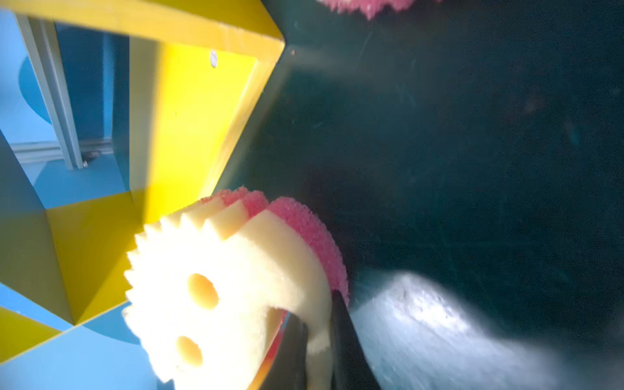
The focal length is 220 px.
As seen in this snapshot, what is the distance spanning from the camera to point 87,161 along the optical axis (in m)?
0.60

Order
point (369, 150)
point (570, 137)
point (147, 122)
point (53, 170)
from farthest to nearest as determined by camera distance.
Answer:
point (53, 170) → point (147, 122) → point (369, 150) → point (570, 137)

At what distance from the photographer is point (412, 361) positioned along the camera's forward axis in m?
0.10

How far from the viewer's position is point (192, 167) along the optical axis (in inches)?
8.07

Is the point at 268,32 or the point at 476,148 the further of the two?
the point at 268,32

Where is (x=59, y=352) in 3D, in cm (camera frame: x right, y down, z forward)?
(-57.1, 36.9, 49.4)

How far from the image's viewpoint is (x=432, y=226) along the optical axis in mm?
83

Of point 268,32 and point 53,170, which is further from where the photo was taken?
point 53,170

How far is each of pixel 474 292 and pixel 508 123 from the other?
5.5cm

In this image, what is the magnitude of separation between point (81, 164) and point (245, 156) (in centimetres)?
70.7

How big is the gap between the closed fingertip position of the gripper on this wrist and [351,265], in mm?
30

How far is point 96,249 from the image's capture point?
39.5cm

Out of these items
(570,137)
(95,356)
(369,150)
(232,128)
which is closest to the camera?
(570,137)

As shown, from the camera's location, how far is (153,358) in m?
0.11

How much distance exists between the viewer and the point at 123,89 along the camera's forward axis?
384 millimetres

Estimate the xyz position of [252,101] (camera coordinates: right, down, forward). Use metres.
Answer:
(-0.038, -0.044, 0.136)

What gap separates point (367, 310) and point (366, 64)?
0.361 feet

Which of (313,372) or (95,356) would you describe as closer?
(313,372)

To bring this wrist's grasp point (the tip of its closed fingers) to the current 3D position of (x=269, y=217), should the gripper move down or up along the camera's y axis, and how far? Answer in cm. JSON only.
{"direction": "up", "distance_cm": 3.7}

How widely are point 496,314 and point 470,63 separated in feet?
0.26

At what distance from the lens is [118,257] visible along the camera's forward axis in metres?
0.41

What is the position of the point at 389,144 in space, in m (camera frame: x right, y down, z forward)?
(0.030, -0.012, 0.088)

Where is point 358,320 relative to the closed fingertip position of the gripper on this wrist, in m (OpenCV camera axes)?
(0.025, 0.023, 0.025)

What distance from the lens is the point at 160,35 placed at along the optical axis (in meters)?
0.08

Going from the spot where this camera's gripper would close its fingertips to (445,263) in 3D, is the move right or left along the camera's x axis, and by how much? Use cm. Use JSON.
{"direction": "right", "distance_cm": 5.1}

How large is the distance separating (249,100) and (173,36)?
0.06 m

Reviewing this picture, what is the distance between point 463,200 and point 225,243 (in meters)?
0.08
